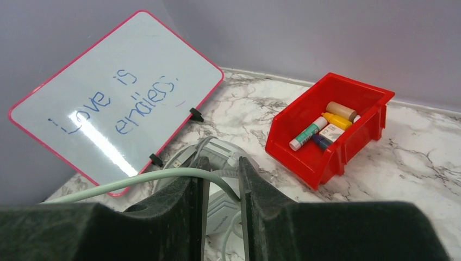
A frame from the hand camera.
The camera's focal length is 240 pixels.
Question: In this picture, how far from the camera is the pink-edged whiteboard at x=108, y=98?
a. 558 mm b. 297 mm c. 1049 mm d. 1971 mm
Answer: a

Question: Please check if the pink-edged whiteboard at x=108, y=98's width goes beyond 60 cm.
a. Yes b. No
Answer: b

